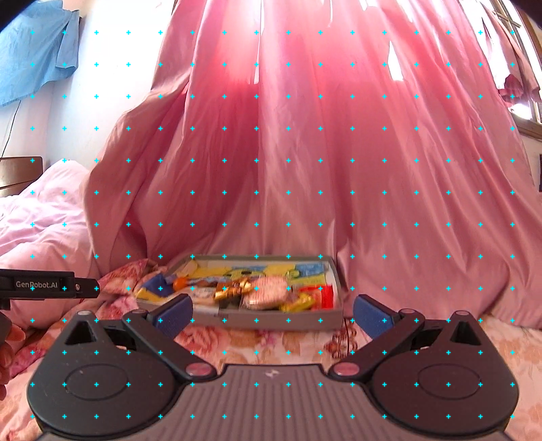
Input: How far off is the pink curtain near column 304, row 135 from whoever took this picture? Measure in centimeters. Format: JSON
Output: {"estimate_cm": 49.7}
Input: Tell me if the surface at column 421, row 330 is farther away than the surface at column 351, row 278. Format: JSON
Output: {"estimate": false}
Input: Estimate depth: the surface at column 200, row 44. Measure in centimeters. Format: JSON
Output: {"estimate_cm": 45.1}
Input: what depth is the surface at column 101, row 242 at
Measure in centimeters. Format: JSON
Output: {"estimate_cm": 44.3}
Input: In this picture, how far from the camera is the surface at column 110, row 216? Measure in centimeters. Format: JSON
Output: {"estimate_cm": 46.2}
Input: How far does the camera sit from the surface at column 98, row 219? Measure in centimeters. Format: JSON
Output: {"estimate_cm": 43.7}
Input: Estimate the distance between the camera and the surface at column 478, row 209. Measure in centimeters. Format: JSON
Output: {"estimate_cm": 40.6}
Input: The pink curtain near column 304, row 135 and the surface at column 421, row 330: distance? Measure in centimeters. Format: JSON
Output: {"estimate_cm": 48.7}
